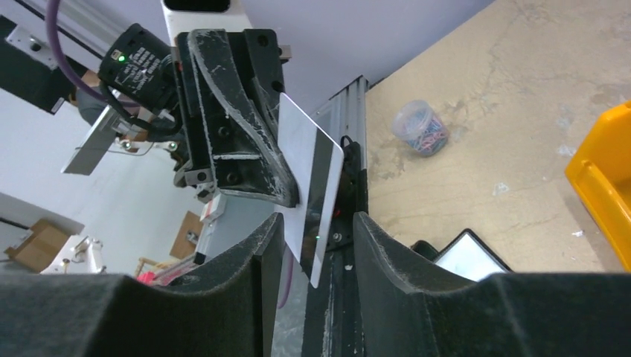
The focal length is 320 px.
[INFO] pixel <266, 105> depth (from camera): 186 millimetres
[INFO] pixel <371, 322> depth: 93 millimetres
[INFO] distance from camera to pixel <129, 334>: 35 millimetres
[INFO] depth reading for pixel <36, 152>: 2187 millimetres
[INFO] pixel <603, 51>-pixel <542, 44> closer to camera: pixel <603, 51>
